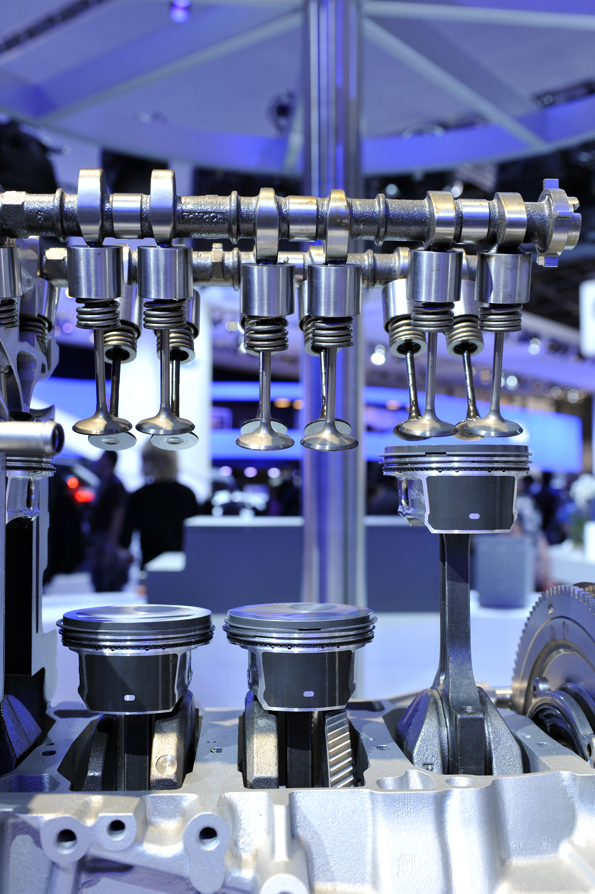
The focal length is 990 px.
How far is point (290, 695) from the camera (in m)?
0.552
